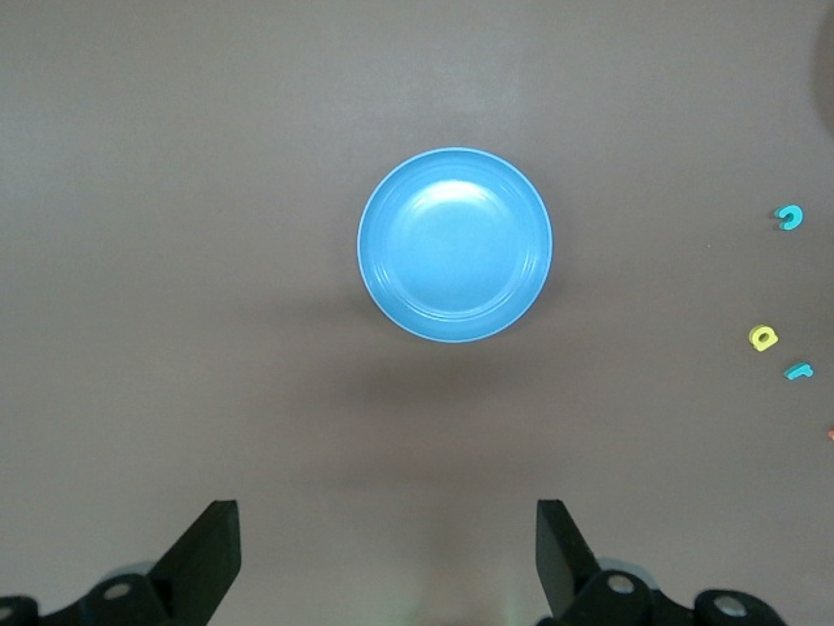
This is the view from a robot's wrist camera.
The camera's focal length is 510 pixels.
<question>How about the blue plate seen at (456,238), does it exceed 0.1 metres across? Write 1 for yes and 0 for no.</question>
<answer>1</answer>
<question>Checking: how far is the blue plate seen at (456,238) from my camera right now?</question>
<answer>0.526 metres</answer>
